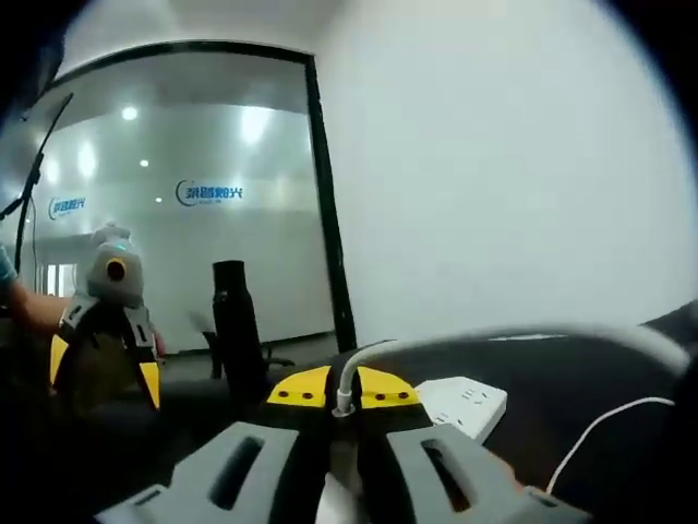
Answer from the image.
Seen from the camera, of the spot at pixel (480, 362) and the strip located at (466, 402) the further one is the spot at pixel (480, 362).
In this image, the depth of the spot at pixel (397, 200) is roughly 22.5 in.
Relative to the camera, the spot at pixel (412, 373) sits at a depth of 12.3 in.
